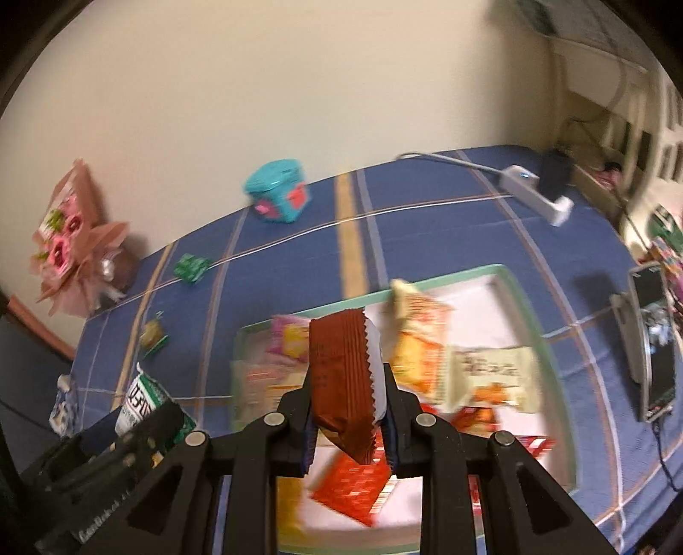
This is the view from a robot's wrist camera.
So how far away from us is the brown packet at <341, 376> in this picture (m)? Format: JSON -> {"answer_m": 0.085}
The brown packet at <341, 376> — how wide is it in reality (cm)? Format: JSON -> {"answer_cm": 2.5}
